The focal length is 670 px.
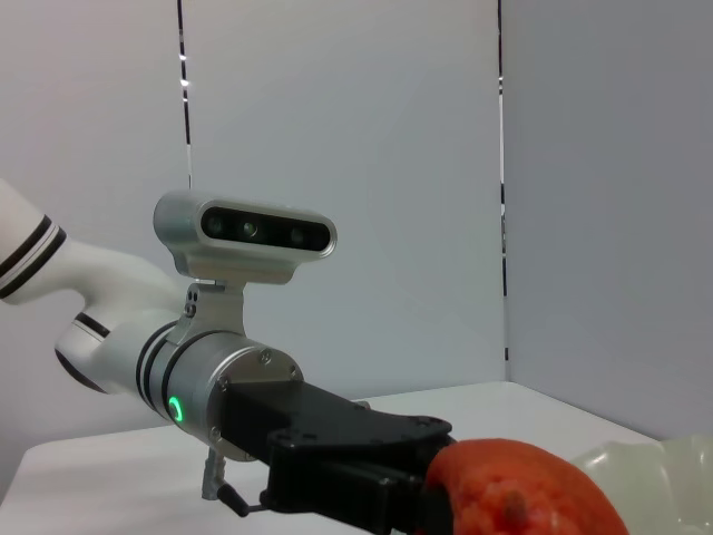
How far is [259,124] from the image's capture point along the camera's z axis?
80.2 cm

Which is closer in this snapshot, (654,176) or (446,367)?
(654,176)

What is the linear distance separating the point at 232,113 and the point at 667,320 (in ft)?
1.708

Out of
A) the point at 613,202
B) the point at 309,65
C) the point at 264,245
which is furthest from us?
the point at 309,65

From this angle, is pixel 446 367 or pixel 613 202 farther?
pixel 446 367

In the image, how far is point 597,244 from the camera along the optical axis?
28.92 inches

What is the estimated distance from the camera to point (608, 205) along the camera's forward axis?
71.3cm

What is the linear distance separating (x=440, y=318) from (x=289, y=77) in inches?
14.15

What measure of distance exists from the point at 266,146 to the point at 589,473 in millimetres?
518

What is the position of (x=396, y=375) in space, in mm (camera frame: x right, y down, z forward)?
(42, 138, 881)

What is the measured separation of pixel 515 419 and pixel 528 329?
0.502ft

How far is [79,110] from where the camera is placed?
743 millimetres

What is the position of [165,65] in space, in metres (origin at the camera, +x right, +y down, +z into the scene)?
(-0.223, -0.230, 0.765)

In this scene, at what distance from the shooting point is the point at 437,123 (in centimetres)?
86.3

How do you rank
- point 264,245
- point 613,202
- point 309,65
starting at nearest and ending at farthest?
point 264,245, point 613,202, point 309,65

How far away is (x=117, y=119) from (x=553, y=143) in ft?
1.629

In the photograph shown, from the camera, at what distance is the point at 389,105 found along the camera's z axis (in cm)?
84.4

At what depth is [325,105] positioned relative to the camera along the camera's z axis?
0.822 meters

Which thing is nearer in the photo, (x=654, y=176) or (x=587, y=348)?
(x=654, y=176)

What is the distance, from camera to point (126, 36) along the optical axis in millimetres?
749

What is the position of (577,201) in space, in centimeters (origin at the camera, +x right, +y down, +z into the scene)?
(23.9, -7.6, 75.9)

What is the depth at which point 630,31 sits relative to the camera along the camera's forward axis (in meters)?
0.669

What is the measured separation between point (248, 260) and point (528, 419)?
1.614 feet
